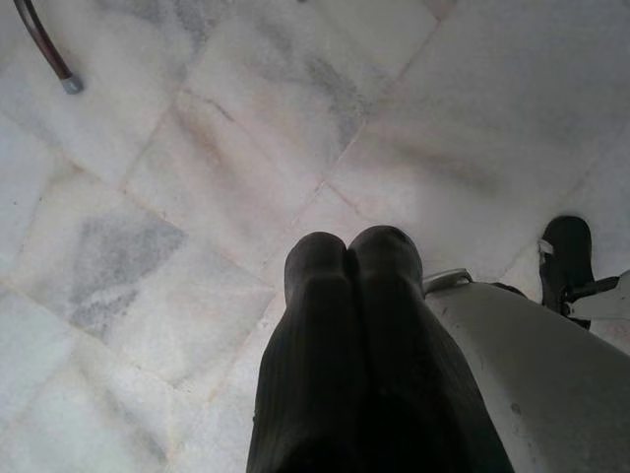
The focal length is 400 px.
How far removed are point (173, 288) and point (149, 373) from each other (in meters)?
0.160

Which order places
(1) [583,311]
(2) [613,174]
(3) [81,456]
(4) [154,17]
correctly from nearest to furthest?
(1) [583,311] → (2) [613,174] → (4) [154,17] → (3) [81,456]

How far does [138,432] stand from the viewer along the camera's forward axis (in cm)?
70.5

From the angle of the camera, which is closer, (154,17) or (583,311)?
(583,311)

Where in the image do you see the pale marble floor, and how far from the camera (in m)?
(198, 198), 0.651 m

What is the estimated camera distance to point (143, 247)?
668 millimetres

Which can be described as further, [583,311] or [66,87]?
[66,87]

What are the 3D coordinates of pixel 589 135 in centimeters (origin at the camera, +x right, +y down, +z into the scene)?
(39.3, -14.6, 58.7)

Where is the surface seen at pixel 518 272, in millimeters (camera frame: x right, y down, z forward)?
(302, 55, 612)

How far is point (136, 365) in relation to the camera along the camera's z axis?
27.28 inches

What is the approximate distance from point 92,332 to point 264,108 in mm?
480

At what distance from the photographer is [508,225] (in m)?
0.605

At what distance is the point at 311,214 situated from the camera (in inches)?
24.94

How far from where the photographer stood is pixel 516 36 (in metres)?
0.591

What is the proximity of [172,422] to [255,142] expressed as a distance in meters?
0.498

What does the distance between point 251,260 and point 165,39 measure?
37.7 centimetres

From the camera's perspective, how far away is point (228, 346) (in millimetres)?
674

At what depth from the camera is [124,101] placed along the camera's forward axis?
0.652 meters
